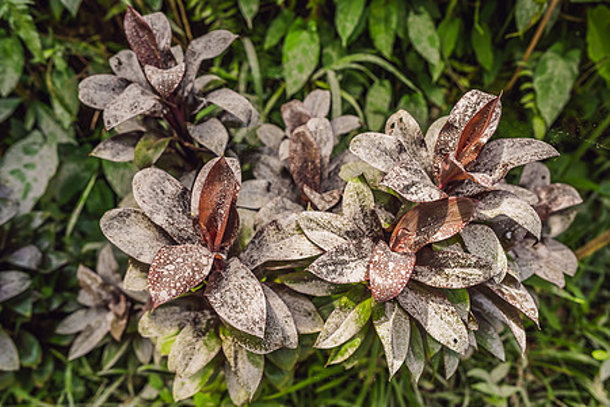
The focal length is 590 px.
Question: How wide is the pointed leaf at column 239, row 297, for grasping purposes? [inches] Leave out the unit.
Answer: 2.2

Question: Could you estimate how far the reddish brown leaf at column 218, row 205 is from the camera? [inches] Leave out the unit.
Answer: 26.2

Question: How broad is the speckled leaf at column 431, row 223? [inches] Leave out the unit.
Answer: 1.7

